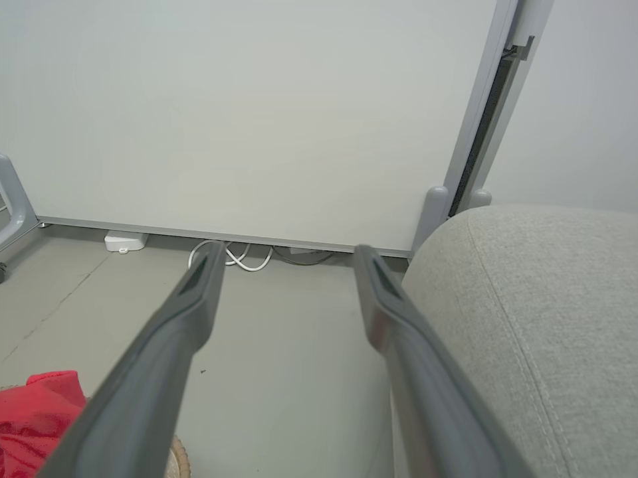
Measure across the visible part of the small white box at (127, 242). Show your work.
Physical size: about 10.0 cm
Edge pixels: (104, 240), (144, 244)
Apparent size = sqrt((144 - 104)^2 + (244 - 240)^2) = 40 px
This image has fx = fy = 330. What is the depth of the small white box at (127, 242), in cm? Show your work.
Distance = focal length * physical size / apparent size = 330 * 10.0 / 40 = 82.5 cm
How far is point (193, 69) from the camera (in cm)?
56.4
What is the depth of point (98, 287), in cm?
72.2
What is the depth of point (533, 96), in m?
0.517
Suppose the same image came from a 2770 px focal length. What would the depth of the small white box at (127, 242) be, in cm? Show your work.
Distance = focal length * physical size / apparent size = 2770 * 10.0 / 40 = 692.5 cm
